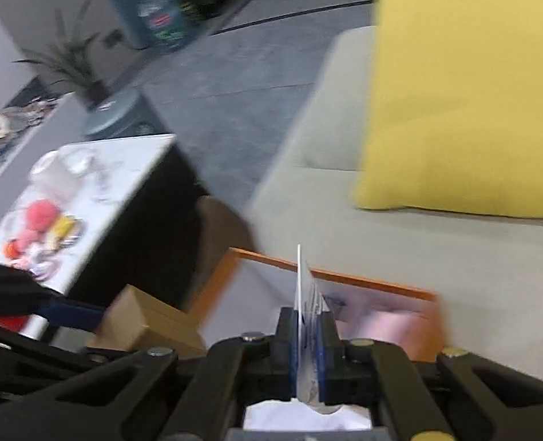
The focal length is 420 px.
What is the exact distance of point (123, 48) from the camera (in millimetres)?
2816

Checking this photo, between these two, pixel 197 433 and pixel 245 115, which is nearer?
pixel 197 433

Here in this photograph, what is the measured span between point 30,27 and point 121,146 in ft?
6.269

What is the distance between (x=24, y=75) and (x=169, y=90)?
980mm

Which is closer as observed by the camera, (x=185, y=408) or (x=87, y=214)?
(x=185, y=408)

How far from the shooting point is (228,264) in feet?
1.442

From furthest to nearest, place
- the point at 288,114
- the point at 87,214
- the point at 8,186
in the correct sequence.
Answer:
the point at 8,186 > the point at 288,114 > the point at 87,214

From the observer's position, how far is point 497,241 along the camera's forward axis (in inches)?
17.92

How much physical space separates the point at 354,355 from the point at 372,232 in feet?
1.576

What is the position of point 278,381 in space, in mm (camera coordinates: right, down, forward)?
(1, 35, 88)

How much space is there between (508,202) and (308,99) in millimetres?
1337

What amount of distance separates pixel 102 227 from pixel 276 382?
86.7 cm

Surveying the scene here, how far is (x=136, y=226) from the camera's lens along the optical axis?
93.7 centimetres

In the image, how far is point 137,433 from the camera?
6.3 cm

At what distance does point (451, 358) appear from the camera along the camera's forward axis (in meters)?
0.079

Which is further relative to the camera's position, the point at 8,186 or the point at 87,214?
the point at 8,186

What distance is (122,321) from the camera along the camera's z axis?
0.820 ft

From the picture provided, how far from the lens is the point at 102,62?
2.694 metres

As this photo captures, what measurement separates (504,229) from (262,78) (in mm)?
1692

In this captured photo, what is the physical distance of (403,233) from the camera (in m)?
0.532

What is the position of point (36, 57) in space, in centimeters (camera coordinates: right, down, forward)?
(-153.1, -103.0, 231.0)

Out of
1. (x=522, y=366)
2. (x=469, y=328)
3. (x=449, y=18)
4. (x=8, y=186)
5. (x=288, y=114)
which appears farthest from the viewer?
(x=8, y=186)

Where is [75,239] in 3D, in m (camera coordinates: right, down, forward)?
(-0.438, 0.043, 0.881)
